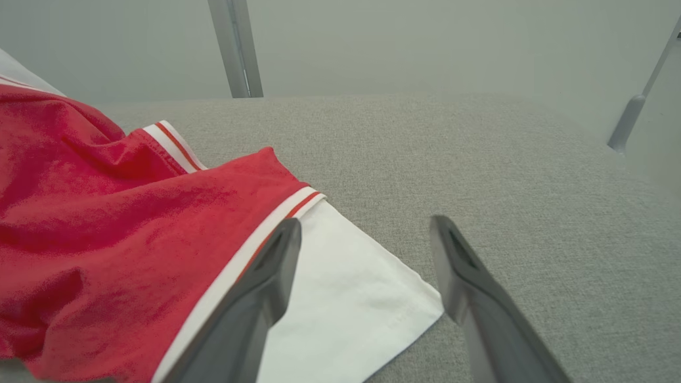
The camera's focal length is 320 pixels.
Query: Which is farther away in this picture, the spot at (175, 104) or the spot at (77, 303)?
Result: spot at (175, 104)
Query: Estimate the distance from the camera to the spot at (115, 345). Give it in centimeters.
Result: 16.7
Query: How far is the spot at (303, 349) from me, looking through this camera in centimeters?
Result: 17.0
Query: Find the difference in distance from the camera, the spot at (513, 70) versus the spot at (108, 241). Give it in centimeters.
Result: 55.6
Query: What distance separates the spot at (109, 31) from the spot at (175, 104) in centimeters?
Result: 42.7
Query: How far from the camera would you say the spot at (109, 31) is in centimeters?
Result: 68.4
Query: How far apart, point to point, are the spot at (108, 241) and the spot at (513, 70) in centimeters?
Result: 84.4
